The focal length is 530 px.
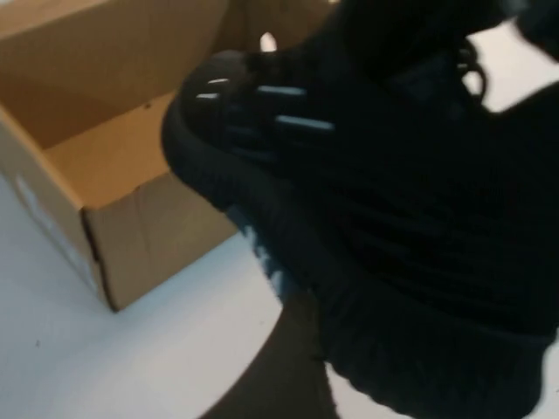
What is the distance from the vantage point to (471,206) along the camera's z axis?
164mm

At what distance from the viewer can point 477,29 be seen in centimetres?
18.5

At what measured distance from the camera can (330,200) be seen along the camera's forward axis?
0.183m

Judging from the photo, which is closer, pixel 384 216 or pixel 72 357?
pixel 384 216

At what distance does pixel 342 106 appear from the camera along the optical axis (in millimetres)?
183

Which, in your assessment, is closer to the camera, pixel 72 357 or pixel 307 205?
pixel 307 205

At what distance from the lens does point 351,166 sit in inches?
7.05

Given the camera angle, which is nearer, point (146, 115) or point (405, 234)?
point (405, 234)

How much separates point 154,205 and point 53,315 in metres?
0.143

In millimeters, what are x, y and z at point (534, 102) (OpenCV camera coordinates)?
(76, -35, 157)

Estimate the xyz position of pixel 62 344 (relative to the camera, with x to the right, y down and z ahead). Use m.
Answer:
(-0.168, 0.097, 0.419)

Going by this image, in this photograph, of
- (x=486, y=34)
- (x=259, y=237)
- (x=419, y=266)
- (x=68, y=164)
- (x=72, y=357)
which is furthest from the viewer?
(x=486, y=34)

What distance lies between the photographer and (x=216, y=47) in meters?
0.618

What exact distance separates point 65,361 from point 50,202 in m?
0.124

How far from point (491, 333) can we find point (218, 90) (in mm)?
145

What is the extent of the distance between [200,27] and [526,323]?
514 mm

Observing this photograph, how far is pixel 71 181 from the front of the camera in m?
0.518

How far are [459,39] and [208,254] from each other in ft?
1.072

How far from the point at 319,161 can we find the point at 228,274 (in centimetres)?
29.6

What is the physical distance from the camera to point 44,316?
1.418 feet

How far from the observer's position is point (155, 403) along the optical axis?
39.6 centimetres

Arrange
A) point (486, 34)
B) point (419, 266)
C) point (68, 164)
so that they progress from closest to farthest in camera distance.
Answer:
point (419, 266), point (68, 164), point (486, 34)

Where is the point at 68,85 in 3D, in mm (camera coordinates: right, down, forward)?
(-200, -131, 516)
